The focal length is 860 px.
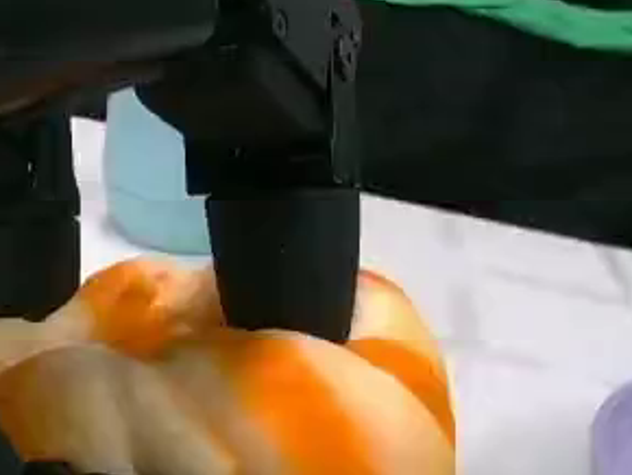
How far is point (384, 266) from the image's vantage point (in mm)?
425

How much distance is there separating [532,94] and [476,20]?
74mm

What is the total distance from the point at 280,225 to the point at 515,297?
0.31m

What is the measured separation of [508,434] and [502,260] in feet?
0.62

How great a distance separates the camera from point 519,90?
700mm

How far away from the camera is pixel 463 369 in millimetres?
336

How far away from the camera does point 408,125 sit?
716mm

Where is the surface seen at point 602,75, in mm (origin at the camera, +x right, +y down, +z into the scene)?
(219, -125, 691)

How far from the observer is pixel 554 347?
374 mm

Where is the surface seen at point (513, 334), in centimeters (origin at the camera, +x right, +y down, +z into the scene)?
(8.4, 4.2, 38.0)

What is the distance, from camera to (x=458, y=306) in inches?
15.65

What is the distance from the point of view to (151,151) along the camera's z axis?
0.36 m

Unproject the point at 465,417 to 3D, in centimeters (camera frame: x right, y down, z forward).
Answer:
(5.1, 6.3, 30.1)

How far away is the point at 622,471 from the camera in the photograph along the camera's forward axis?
25.5cm

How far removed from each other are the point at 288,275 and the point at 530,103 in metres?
0.61

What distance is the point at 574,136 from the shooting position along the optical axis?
708 mm
